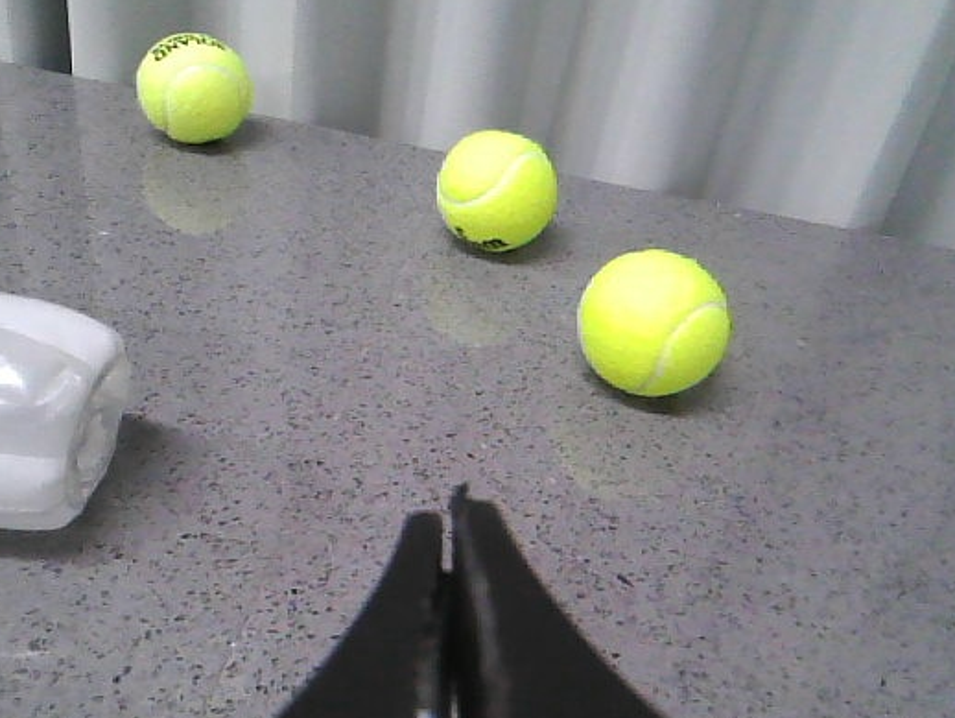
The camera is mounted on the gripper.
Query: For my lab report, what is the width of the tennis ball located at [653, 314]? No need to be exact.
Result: Approx. 7 cm
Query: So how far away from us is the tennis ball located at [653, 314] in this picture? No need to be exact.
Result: Approx. 39 cm
